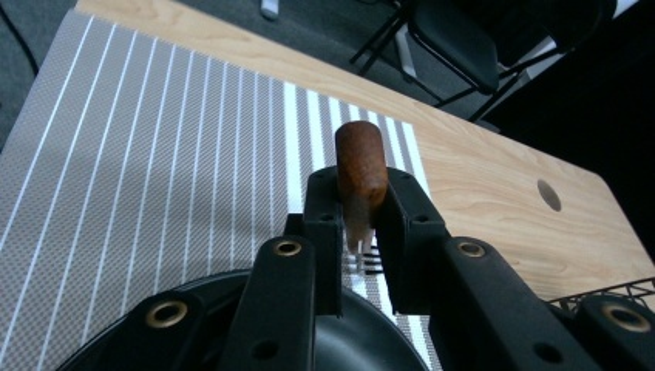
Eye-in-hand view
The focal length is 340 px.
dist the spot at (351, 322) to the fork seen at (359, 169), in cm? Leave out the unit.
13.8
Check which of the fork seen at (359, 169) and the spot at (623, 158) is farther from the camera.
spot at (623, 158)
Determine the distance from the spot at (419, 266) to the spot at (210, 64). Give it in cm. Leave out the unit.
23.9
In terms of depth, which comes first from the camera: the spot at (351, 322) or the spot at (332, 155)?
spot at (351, 322)
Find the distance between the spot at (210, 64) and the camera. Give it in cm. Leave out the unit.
25.8
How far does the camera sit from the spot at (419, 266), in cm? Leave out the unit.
7.9
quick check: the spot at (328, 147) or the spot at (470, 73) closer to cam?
spot at (328, 147)
